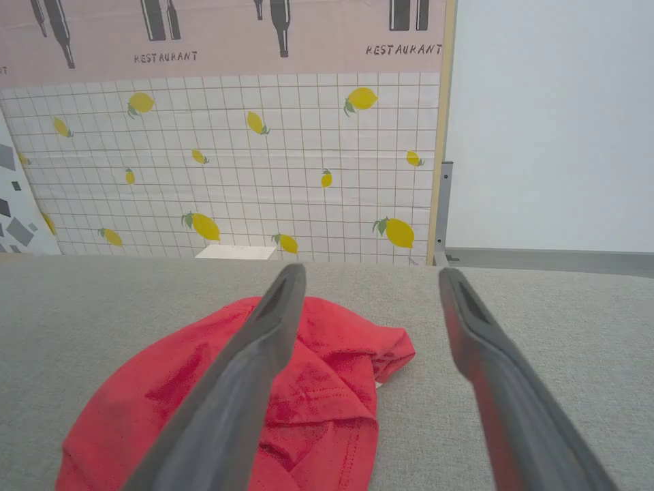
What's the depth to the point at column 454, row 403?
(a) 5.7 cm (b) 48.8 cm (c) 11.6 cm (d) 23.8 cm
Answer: (d) 23.8 cm
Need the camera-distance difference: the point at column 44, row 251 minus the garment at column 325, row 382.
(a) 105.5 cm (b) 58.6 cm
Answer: (a) 105.5 cm
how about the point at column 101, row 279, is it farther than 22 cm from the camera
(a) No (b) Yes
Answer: (b) Yes
